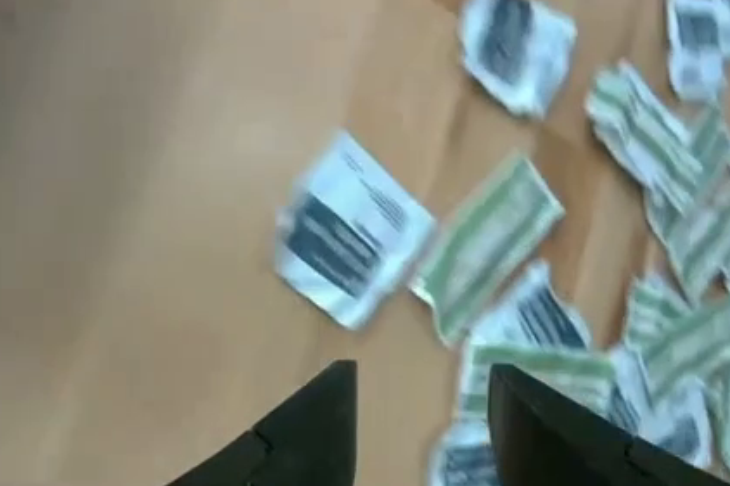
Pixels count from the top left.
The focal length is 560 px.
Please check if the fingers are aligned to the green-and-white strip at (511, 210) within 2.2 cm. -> No.
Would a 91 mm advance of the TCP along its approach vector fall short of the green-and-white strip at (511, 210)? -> Yes.
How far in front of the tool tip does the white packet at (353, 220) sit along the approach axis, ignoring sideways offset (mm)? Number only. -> 106
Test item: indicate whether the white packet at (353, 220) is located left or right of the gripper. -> left
